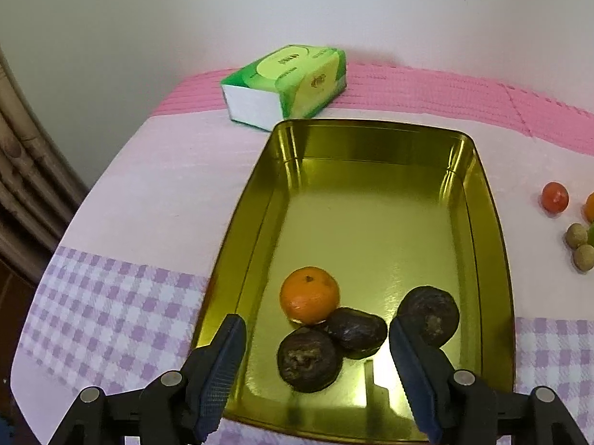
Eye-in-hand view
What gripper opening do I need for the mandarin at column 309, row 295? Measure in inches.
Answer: 1.5
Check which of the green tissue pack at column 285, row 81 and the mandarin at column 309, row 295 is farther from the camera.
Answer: green tissue pack
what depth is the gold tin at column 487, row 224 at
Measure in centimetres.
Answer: 18.6
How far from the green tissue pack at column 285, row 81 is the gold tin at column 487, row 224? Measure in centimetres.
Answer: 23.7
